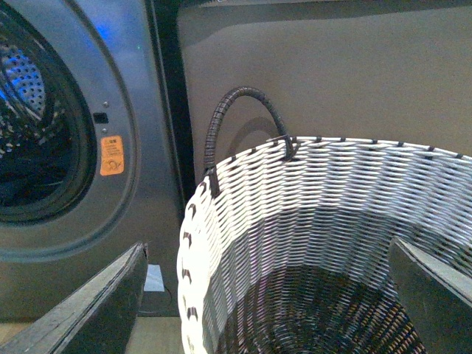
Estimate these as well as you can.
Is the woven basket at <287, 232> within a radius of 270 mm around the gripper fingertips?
no

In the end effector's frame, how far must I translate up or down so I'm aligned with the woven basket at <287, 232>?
down by 224 mm

